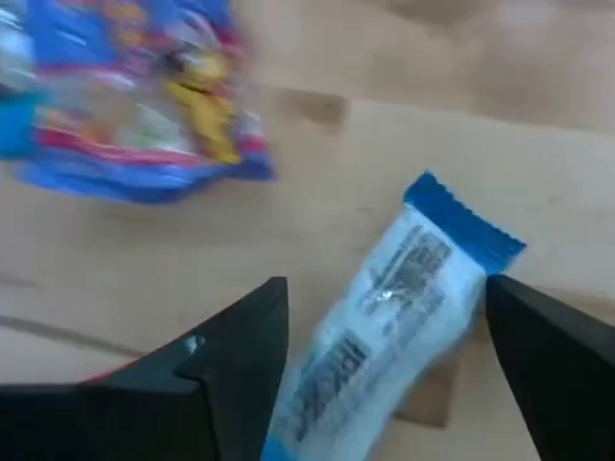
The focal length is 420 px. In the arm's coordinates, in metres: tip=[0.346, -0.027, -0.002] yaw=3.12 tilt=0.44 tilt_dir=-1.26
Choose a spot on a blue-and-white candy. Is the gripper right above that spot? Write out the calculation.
Blue-and-white candy: at (395, 307)
Spot straight below the gripper: (401, 297)
Offset right in the picture ≈ -0.002 m
Offset up in the picture ≈ -0.002 m
Picture right, in the arm's axes = (cos(yaw), sin(yaw)) = (cos(3.12), sin(3.12)) = (-1.000, 0.022)
Picture up, in the arm's axes = (-sin(yaw), cos(yaw)) = (-0.022, -1.000)
Move = offset right · picture right + offset up · picture up = -0.002 · (-1.000, 0.022) + (-0.002) · (-0.022, -1.000) = (0.002, 0.002) m
Goal = tip + move = (0.346, -0.027) + (0.002, 0.002) = (0.348, -0.025) m
Distance to move = √(0.002² + 0.002²) = 0.003 m
Lined up (within 0.02 m)? 0.003 < 0.02, so yes
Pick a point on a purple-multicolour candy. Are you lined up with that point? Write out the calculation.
Purple-multicolour candy: at (119, 88)
Spot straight below the gripper: (401, 297)
Offset right in the picture ≈ -0.082 m
Offset up in the picture ≈ 0.059 m
Picture right, in the arm's axes = (cos(yaw), sin(yaw)) = (cos(3.12), sin(3.12)) = (-1.000, 0.022)
Picture up, in the arm's axes = (-sin(yaw), cos(yaw)) = (-0.022, -1.000)
Move = offset right · picture right + offset up · picture up = -0.082 · (-1.000, 0.022) + 0.059 · (-0.022, -1.000) = (0.081, -0.061) m
Goal = tip + move = (0.346, -0.027) + (0.081, -0.061) = (0.427, -0.088) m
Distance to move = √(0.081² + (-0.061)²) = 0.101 m
Lined up (within 0.02 m)? 0.101 ≥ 0.02, so no
